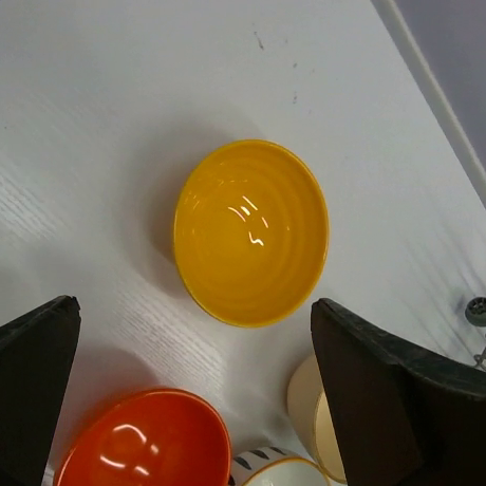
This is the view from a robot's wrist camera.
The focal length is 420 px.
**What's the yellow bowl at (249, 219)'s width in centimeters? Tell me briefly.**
The width of the yellow bowl at (249, 219) is 11 centimetres.

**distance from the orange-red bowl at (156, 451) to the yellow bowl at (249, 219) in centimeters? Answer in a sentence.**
In the real scene, the orange-red bowl at (156, 451) and the yellow bowl at (249, 219) are separated by 18 centimetres, point to point.

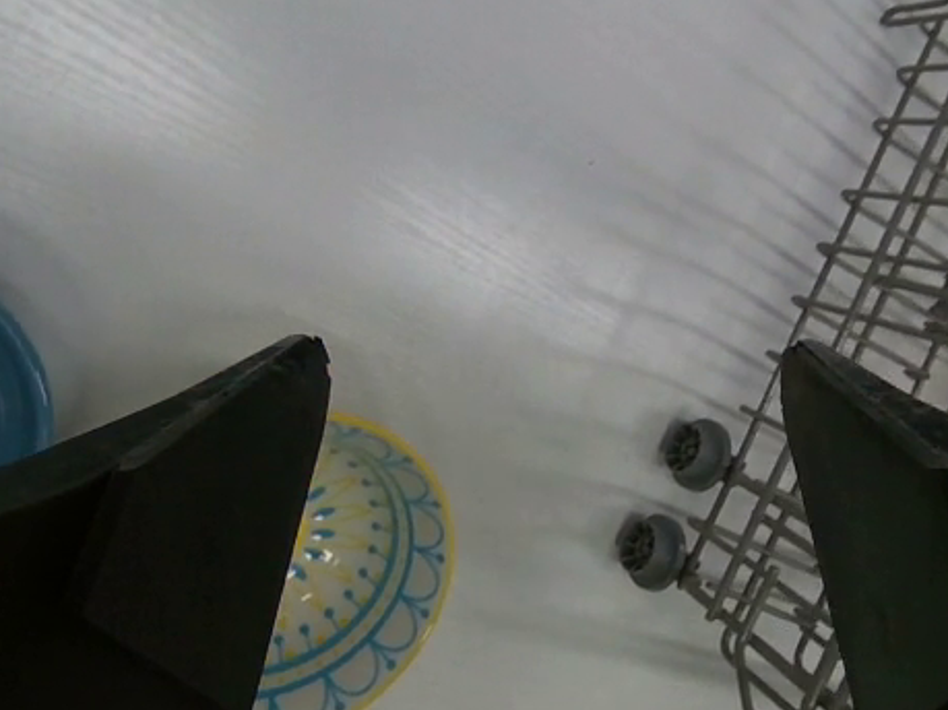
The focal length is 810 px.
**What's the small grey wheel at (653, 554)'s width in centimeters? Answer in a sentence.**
The width of the small grey wheel at (653, 554) is 3 centimetres.

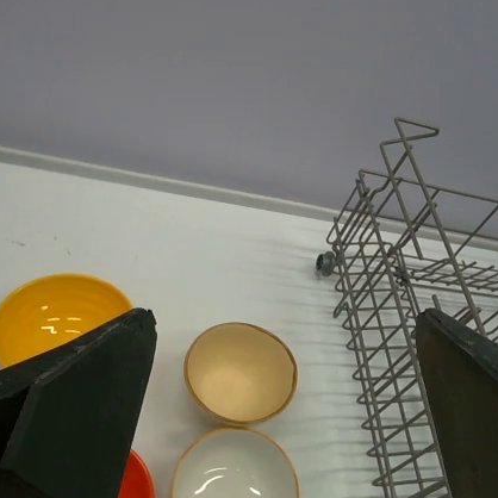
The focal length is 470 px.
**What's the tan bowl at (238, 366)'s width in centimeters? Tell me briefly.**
The width of the tan bowl at (238, 366) is 11 centimetres.

